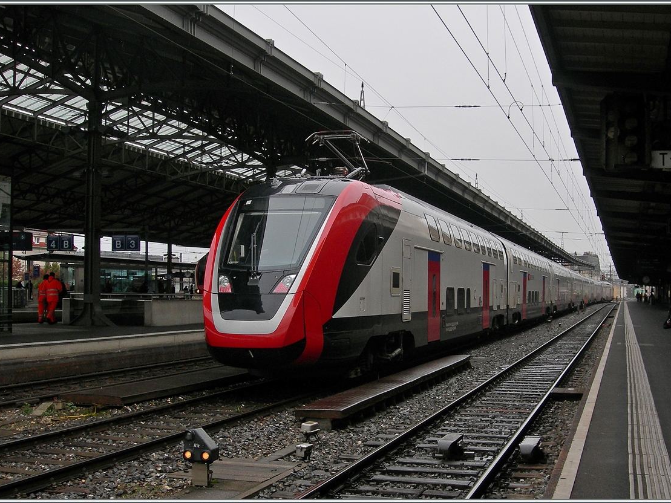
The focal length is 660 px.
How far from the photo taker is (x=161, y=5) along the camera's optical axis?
13.3m

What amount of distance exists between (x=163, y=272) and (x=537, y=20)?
53631 mm

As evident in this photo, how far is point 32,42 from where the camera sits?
54.0 ft

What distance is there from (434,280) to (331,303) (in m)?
4.91

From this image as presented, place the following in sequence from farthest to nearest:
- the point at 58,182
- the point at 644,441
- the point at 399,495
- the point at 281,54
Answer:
the point at 58,182, the point at 281,54, the point at 644,441, the point at 399,495

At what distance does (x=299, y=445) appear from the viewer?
22.9 feet

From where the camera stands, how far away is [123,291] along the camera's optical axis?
3991cm

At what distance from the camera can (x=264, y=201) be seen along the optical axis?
10211mm

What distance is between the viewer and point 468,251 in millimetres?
17248

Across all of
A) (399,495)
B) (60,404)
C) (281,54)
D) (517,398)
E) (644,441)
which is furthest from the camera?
(281,54)

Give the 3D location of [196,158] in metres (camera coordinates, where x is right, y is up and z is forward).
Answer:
(-6.89, 4.60, 32.53)

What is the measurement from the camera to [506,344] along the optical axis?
21482 mm

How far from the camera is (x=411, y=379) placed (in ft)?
35.9

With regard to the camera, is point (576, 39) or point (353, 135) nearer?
point (576, 39)

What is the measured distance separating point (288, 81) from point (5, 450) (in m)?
13.4

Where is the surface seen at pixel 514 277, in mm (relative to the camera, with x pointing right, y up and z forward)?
(6544, -962, 24013)

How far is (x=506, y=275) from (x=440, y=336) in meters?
8.60

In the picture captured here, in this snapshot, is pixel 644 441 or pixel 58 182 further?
pixel 58 182

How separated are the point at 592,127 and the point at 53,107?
19275 mm

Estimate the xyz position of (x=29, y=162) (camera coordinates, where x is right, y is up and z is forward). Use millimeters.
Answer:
(-12869, 3726, 27631)

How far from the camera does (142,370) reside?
14205mm

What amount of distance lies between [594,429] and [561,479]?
218 cm

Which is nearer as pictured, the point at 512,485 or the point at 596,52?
the point at 512,485
